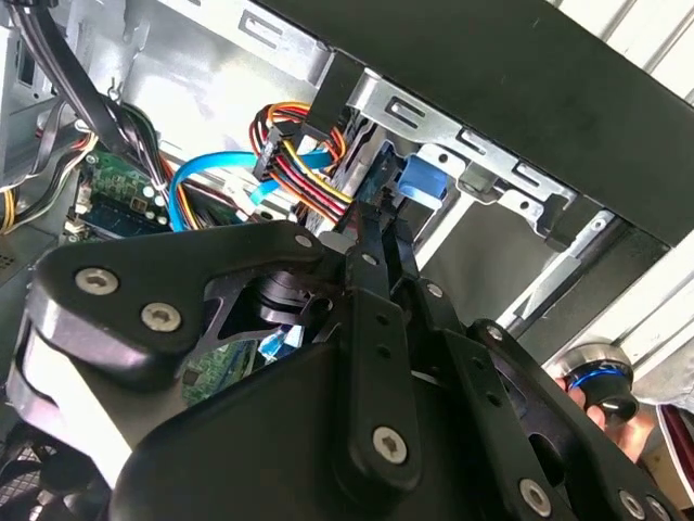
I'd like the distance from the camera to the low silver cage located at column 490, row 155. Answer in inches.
Maybe 5.3 inches.
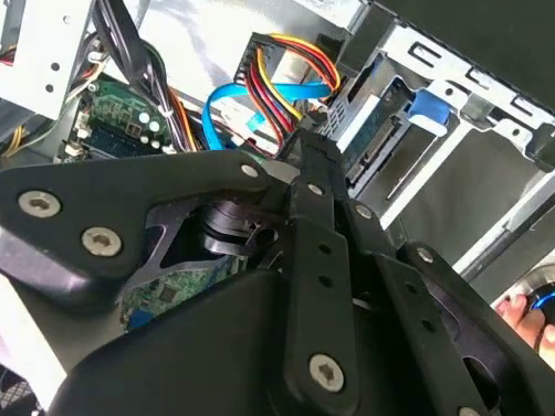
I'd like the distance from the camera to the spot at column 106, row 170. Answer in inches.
Maybe 3.4 inches.
